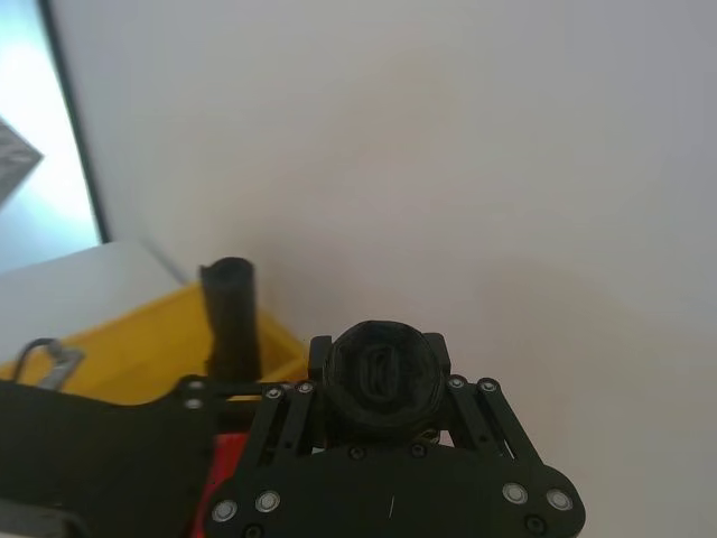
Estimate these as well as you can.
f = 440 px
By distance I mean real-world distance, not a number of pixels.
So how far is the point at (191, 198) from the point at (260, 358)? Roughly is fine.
22 cm.
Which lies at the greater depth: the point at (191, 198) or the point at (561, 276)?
The point at (191, 198).
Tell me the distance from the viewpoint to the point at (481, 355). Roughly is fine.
28 cm.
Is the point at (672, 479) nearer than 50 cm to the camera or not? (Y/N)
Y.
